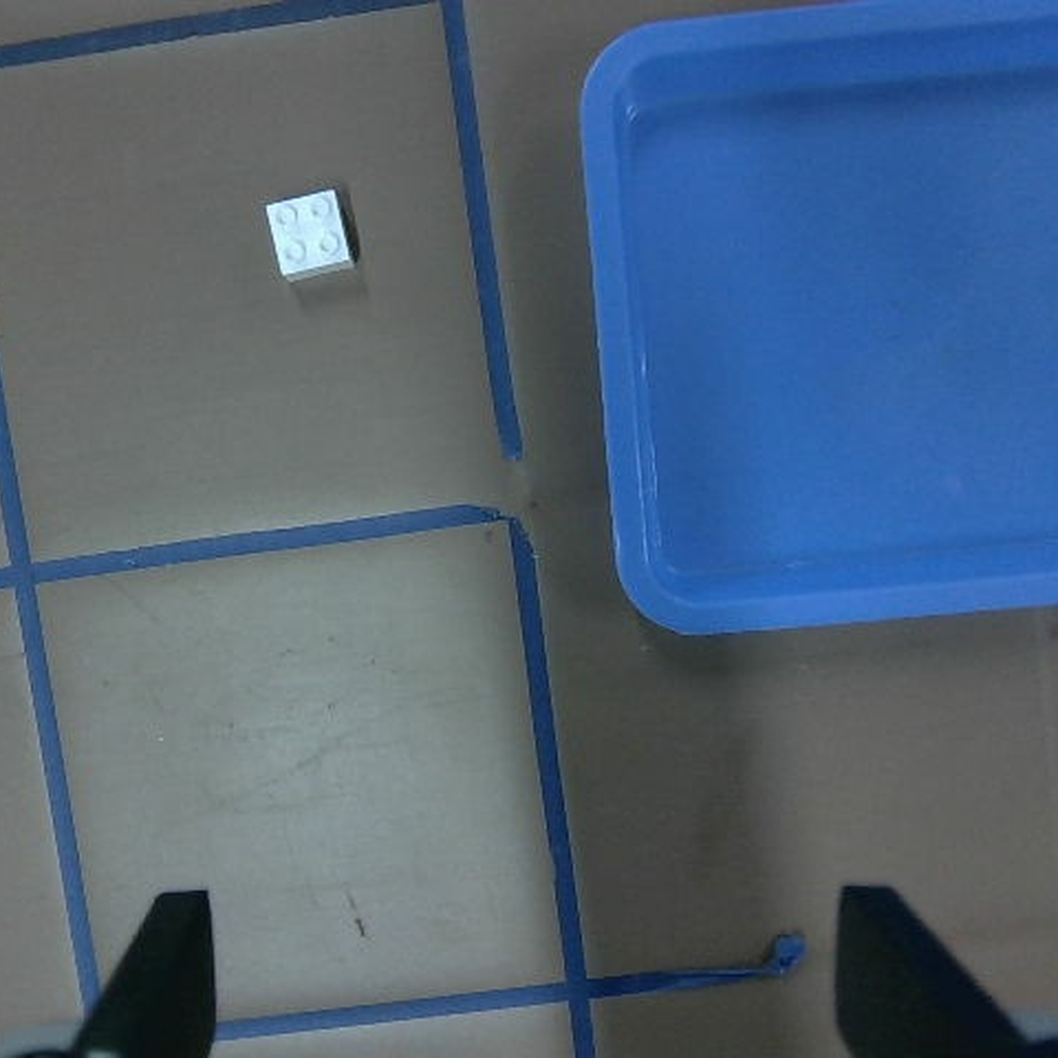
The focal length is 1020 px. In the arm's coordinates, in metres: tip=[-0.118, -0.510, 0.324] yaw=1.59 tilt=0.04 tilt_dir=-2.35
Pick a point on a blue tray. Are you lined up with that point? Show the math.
Blue tray: pixel (869, 214)
Spot straight below the gripper: (498, 600)
Error right in the picture ≈ 0.172 m
Error up in the picture ≈ 0.179 m
Picture right, in the arm's axes = (cos(yaw), sin(yaw)) = (cos(1.59), sin(1.59)) = (-0.019, 1.000)
Picture up, in the arm's axes = (-sin(yaw), cos(yaw)) = (-1.000, -0.019)
Move = error right * picture right + error up * picture up = 0.172 * (-0.019, 1.000) + 0.179 * (-1.000, -0.019) = (-0.182, 0.169) m
New position = tip + move = (-0.118, -0.510) + (-0.182, 0.169) = (-0.300, -0.341) m
Distance to move = sqrt((-0.182)^2 + 0.169^2) = 0.248 m
Lined up (within 0.02 m)? 0.248 >= 0.02, so no
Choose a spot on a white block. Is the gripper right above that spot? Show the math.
White block: pixel (305, 225)
Spot straight below the gripper: (498, 600)
Error right in the picture ≈ -0.089 m
Error up in the picture ≈ 0.177 m
Picture right, in the arm's axes = (cos(yaw), sin(yaw)) = (cos(1.59), sin(1.59)) = (-0.019, 1.000)
Picture up, in the arm's axes = (-sin(yaw), cos(yaw)) = (-1.000, -0.019)
Move = error right * picture right + error up * picture up = -0.089 * (-0.019, 1.000) + 0.177 * (-1.000, -0.019) = (-0.175, -0.092) m
New position = tip + move = (-0.118, -0.510) + (-0.175, -0.092) = (-0.293, -0.602) m
Distance to move = sqrt((-0.175)^2 + (-0.092)^2) = 0.198 m
Lined up (within 0.02 m)? 0.198 >= 0.02, so no
